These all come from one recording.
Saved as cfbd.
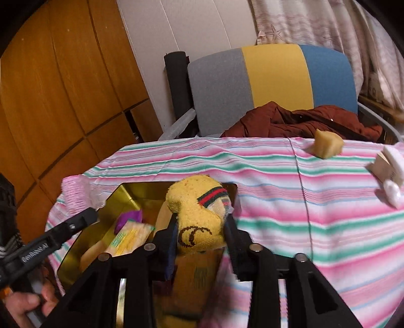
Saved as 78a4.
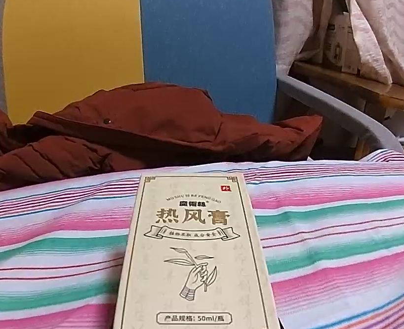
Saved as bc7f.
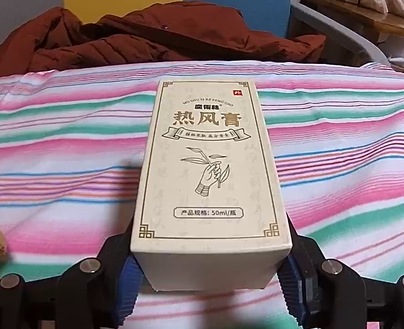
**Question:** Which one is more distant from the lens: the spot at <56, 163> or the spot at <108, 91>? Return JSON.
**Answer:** {"result": "spot at <108, 91>"}

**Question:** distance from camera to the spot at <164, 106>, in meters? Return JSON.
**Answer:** {"result_m": 0.126}

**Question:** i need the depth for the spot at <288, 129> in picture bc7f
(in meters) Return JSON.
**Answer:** {"result_m": 0.253}

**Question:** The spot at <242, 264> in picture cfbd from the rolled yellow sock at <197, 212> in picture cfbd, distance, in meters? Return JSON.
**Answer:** {"result_m": 0.048}

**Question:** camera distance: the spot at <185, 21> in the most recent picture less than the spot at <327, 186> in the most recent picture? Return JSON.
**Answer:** {"result": false}

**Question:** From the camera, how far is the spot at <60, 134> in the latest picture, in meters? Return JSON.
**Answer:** {"result_m": 0.227}

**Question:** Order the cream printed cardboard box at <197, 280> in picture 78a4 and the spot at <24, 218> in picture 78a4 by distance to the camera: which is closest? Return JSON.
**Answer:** {"result": "cream printed cardboard box at <197, 280> in picture 78a4"}

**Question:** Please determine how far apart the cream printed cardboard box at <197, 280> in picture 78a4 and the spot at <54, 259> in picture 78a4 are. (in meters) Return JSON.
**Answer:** {"result_m": 0.129}

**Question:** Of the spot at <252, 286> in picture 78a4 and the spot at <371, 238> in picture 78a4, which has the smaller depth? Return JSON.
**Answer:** {"result": "spot at <252, 286> in picture 78a4"}

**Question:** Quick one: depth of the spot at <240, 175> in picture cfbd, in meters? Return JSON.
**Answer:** {"result_m": 0.298}

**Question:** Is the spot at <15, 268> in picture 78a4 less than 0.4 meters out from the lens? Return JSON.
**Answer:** {"result": true}

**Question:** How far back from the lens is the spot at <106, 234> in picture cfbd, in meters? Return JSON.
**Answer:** {"result_m": 0.281}

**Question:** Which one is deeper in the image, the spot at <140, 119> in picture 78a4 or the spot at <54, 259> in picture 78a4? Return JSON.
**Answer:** {"result": "spot at <140, 119> in picture 78a4"}

